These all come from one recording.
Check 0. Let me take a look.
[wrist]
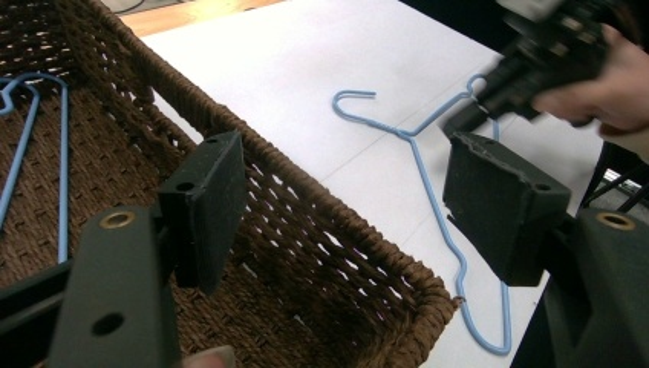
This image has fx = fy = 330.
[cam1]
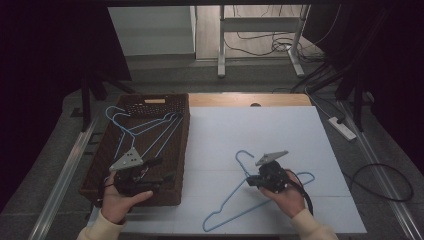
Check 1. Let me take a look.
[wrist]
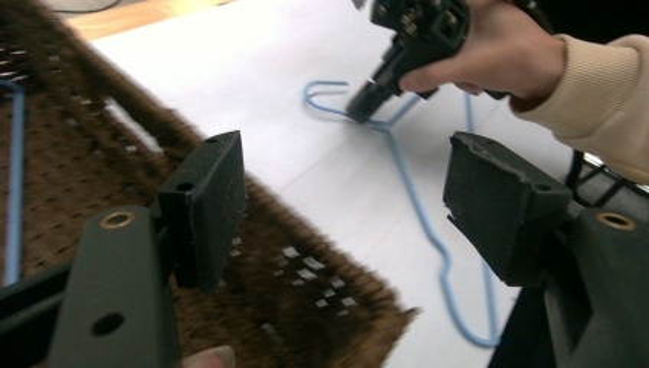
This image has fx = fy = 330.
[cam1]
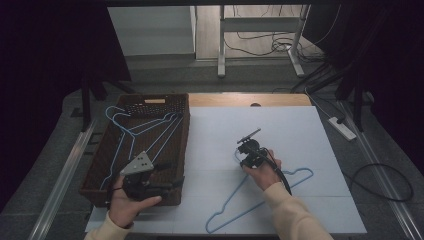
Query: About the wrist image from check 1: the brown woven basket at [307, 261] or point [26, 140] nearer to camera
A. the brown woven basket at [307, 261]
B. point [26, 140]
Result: A
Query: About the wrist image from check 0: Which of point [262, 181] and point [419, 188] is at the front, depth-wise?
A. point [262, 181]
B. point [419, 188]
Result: A
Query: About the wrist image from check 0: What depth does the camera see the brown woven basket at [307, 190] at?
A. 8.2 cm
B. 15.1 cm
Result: B
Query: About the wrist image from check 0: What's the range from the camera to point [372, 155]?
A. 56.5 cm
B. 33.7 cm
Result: B
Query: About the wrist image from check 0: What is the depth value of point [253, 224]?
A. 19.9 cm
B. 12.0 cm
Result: A
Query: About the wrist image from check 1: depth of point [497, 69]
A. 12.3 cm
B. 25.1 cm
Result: B
